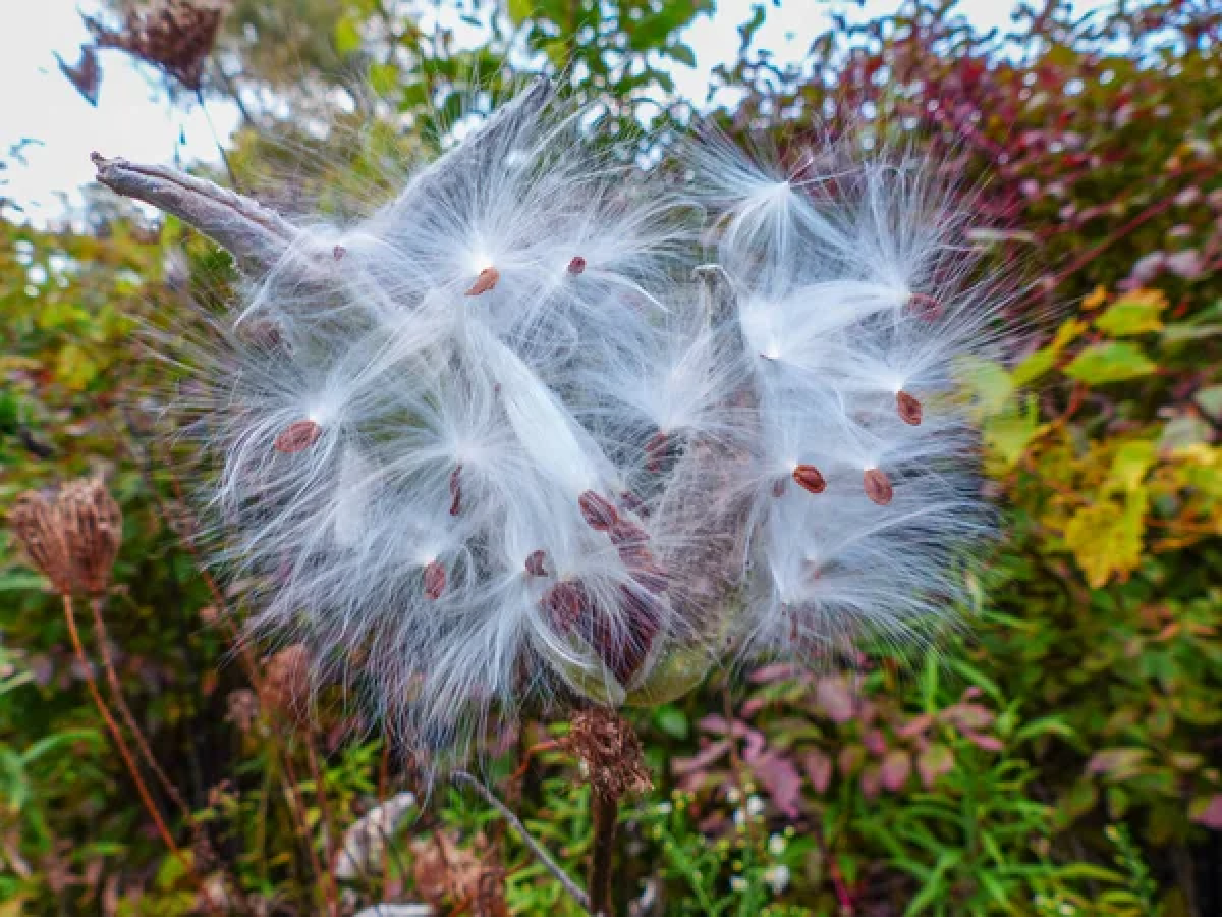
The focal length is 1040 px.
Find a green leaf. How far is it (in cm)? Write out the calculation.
Position in the image: (1111, 363)
Opposite edges: (1066, 367), (1153, 361)
Size in pixels = √((1153 - 1066)² + (367 - 361)²) = 87 px
Physical size ≈ 4.1 cm
Distance = focal length × physical size / size in pixels = 1040 × 4.1 / 87 = 49.0 cm
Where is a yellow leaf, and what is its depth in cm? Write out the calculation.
Position in the image: (1108, 538)
Opposite edges: (1086, 579), (1139, 490)
Size in pixels = √((1139 - 1086)² + (579 - 490)²) = 104 px
Physical size ≈ 5.1 cm
Distance = focal length × physical size / size in pixels = 1040 × 5.1 / 104 = 51.0 cm
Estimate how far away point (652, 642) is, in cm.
25.8
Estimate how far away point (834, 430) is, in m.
0.291
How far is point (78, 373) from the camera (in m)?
0.635
